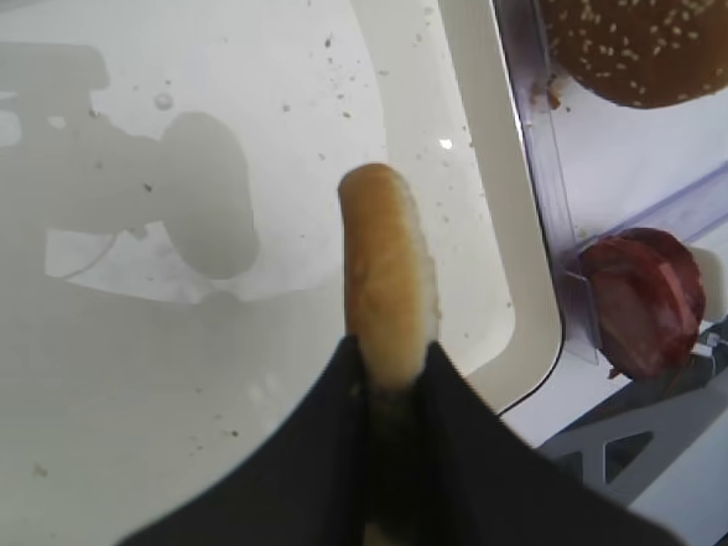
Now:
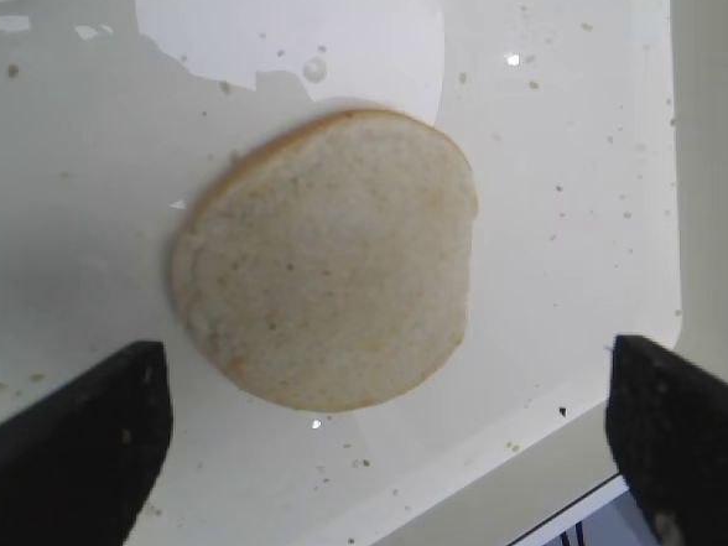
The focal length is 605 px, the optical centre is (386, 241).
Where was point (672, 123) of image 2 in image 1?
[471, 145]
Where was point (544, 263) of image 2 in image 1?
hidden
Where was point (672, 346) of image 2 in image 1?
[510, 334]
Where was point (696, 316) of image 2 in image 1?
[522, 305]
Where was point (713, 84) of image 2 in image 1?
[490, 112]
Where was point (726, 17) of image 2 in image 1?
[487, 62]
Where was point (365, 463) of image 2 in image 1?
[235, 434]
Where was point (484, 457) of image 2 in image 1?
hidden
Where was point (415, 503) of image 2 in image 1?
hidden
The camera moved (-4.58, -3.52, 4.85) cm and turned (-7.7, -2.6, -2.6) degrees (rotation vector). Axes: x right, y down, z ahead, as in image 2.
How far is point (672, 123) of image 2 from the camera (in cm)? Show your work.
Same point in image 1: (471, 145)
Lens distortion: small
Without the rotation = (471, 145) rotated by (7.7, 2.6, 2.6) degrees = (509, 63)
Disparity in x = 509 − 672 = -163 px
Pixels from centre = 509 − 386 = 123 px
Depth = (focal length × move right − pixels from centre × move ahead) / disparity = (605 × (-4.58) − 123 × 4.85) / (-163) = (-2770.9 − 596.55) / (-163) = -3367.45 / (-163) = 20.7 cm
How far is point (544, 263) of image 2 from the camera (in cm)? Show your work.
Same point in image 1: hidden, so can't triangulate
Depth ≈ 21.0 cm
